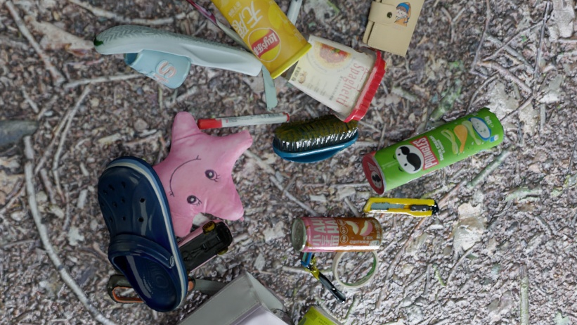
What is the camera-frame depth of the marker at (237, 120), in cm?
99.5
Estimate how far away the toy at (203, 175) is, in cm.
96.2
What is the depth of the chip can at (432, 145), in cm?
108.2
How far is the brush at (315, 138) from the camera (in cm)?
102.3
